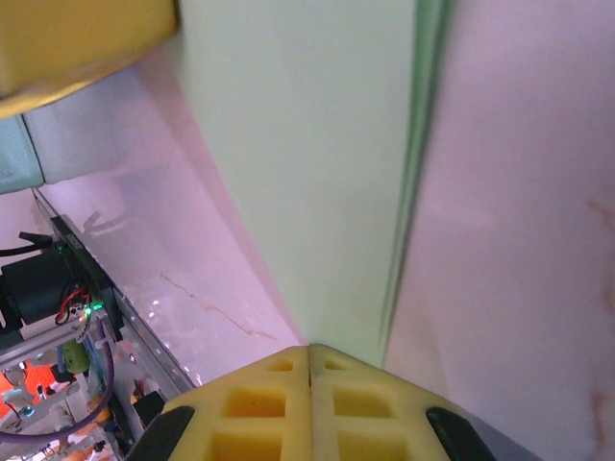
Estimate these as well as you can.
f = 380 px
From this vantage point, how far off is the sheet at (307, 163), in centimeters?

Roughly 7.1 centimeters from the viewpoint.

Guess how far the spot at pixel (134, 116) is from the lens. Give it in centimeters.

It's roughly 13.5 centimeters from the lens.

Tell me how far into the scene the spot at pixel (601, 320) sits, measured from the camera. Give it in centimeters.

Its depth is about 4.2 centimeters.

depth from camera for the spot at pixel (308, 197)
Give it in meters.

Depth: 0.074 meters.

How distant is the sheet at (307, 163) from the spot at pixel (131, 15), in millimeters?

Estimated: 50 millimeters.

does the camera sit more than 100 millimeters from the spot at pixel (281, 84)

No

